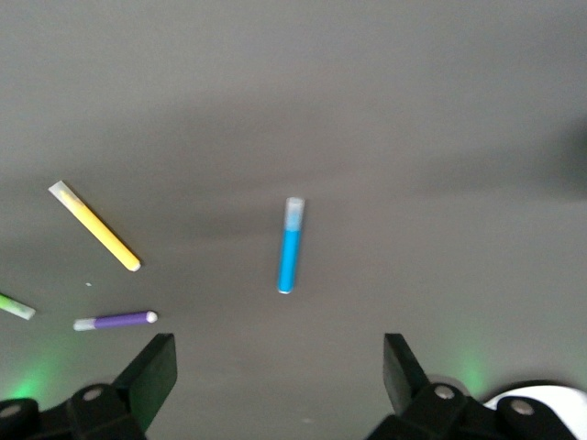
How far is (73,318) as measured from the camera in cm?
52.1

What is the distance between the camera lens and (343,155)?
33.6 centimetres

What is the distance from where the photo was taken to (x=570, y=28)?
26.2 centimetres

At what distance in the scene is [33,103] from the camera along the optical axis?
33.1 centimetres

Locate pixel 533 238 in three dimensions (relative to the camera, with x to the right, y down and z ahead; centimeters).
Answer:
(25.1, 1.8, 37.2)

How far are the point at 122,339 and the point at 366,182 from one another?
0.44 m

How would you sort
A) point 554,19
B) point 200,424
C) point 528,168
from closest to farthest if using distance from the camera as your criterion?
point 554,19 → point 528,168 → point 200,424

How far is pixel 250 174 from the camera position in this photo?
357mm

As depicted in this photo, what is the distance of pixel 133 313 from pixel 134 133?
278 millimetres

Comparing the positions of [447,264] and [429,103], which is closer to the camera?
[429,103]

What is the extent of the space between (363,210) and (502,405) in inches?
11.02

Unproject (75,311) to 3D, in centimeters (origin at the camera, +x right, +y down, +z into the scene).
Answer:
(-32.0, 13.0, 51.0)

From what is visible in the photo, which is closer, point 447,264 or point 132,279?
point 447,264

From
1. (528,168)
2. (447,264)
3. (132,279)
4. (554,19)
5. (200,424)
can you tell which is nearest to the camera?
(554,19)

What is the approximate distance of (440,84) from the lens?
29.2 centimetres

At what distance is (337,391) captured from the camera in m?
0.57

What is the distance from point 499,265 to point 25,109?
0.52m

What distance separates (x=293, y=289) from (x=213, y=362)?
21.6cm

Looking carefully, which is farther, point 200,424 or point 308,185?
point 200,424

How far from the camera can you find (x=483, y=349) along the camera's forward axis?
0.48 meters

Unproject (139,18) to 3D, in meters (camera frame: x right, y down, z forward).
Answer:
(-0.125, -0.163, 0.282)

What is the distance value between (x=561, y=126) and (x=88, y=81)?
1.369 ft

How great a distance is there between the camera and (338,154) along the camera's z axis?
0.34 m
